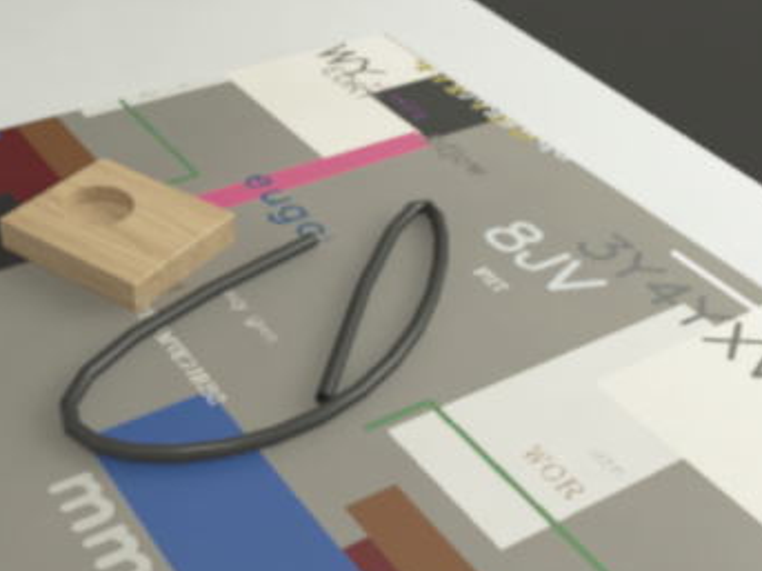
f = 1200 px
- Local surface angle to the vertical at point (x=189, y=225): 89°
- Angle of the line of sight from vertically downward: 53°
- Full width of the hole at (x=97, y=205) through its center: 31 mm
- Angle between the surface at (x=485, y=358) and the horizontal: 0°
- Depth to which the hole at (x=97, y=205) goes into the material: 8 mm
